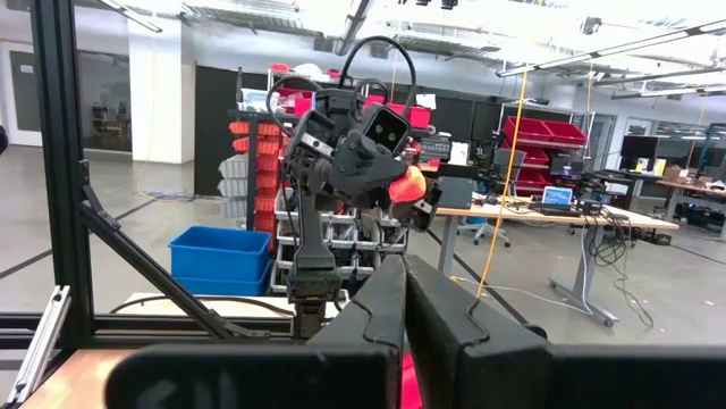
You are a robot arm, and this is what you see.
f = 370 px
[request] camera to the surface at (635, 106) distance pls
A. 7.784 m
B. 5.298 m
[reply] B.
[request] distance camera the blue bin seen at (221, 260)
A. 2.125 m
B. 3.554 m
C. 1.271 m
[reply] A.
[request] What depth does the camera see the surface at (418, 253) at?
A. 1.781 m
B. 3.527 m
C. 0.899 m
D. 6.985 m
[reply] B.
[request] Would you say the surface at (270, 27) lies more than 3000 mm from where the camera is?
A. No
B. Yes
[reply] B.
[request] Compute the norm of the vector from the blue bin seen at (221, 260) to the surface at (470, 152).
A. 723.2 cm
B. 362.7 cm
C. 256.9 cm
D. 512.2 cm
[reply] B.
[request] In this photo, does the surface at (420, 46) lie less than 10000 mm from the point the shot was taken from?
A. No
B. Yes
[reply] B.
